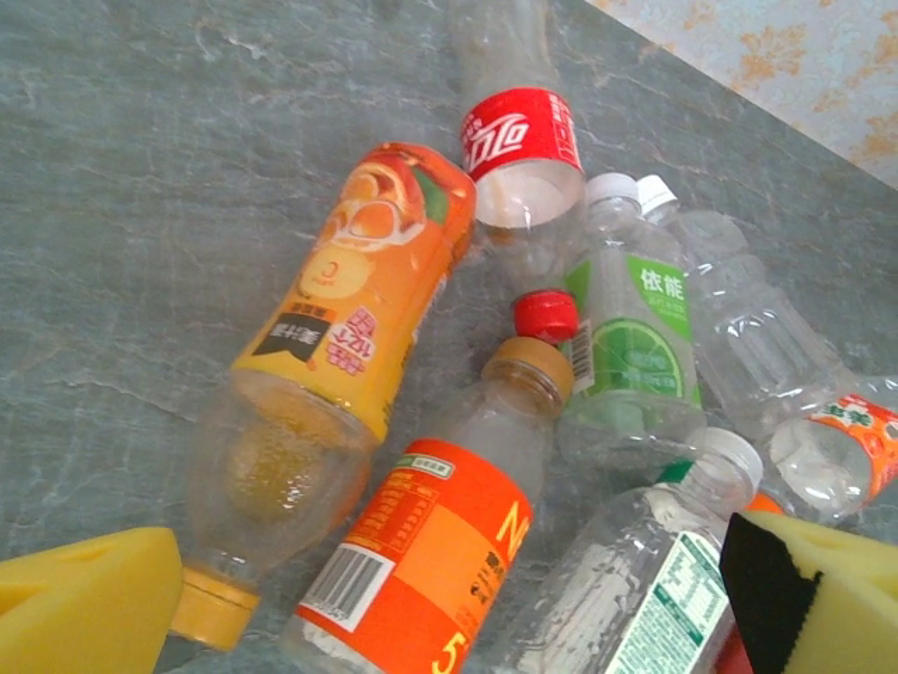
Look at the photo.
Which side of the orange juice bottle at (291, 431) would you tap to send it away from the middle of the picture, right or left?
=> right
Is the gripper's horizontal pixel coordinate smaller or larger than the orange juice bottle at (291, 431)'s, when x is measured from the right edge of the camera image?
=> smaller
